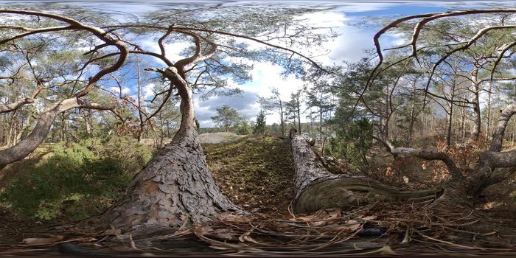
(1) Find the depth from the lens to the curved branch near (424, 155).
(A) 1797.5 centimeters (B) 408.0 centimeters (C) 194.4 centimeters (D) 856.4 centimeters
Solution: (B)
